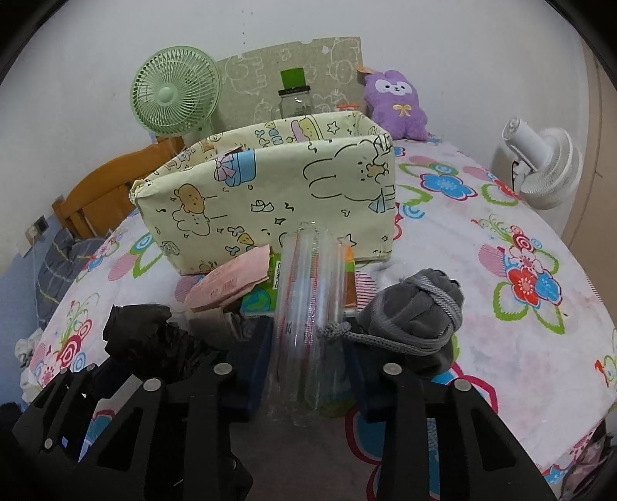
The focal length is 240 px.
[request] whats closer to the camera the point at x=467, y=219 or the point at x=409, y=115
[reply] point at x=467, y=219
[request] whats closer to the camera the point at x=466, y=301 or the point at x=351, y=78
[reply] point at x=466, y=301
[request] whats closer to the camera the point at x=395, y=319 or the point at x=359, y=127
[reply] point at x=395, y=319
